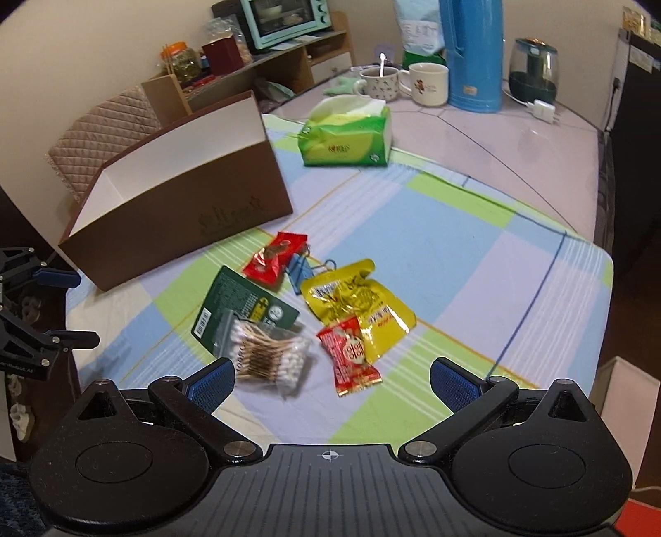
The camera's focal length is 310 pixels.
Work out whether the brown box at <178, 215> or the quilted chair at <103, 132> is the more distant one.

I think the quilted chair.

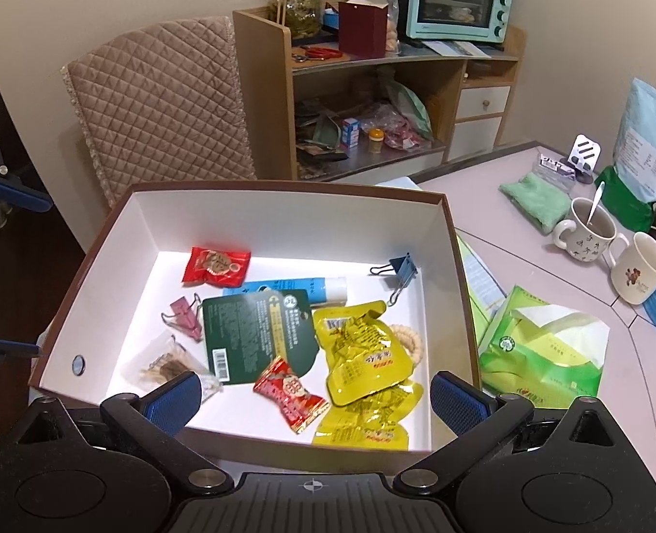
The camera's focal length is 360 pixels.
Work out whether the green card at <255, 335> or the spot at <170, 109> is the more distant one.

I think the spot at <170, 109>.

